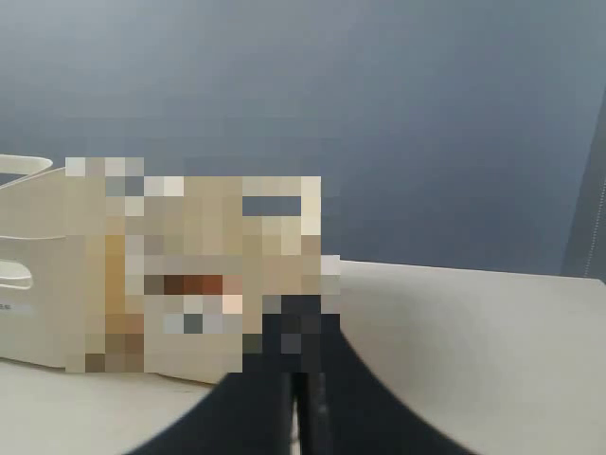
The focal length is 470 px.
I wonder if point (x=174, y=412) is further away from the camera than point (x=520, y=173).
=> No.
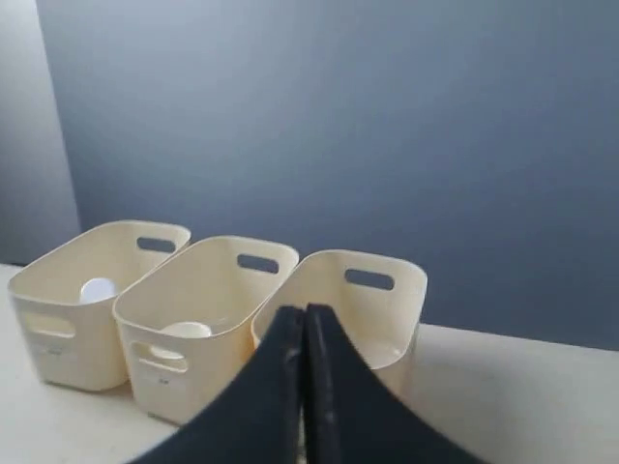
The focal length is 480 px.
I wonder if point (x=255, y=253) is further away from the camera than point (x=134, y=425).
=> Yes.
